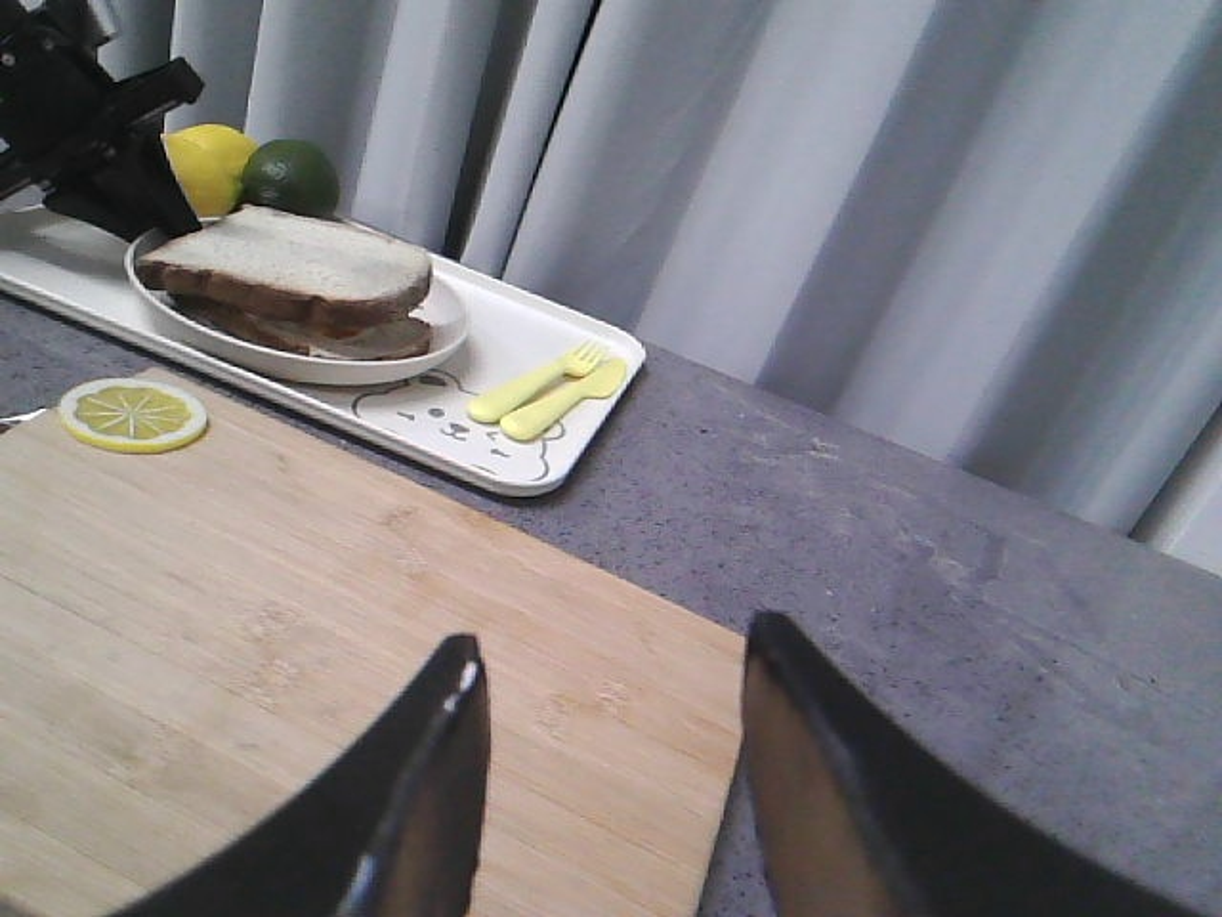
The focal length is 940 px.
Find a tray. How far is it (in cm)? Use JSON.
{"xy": [62, 266], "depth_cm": 54.8}
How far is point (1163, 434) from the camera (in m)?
0.67
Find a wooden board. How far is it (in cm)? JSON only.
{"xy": [218, 602], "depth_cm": 34.3}
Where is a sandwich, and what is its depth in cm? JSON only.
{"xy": [281, 281], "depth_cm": 50.9}
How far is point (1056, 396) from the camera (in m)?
0.71
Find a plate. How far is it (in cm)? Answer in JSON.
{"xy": [443, 310], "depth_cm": 64.3}
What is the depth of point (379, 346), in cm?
53.7
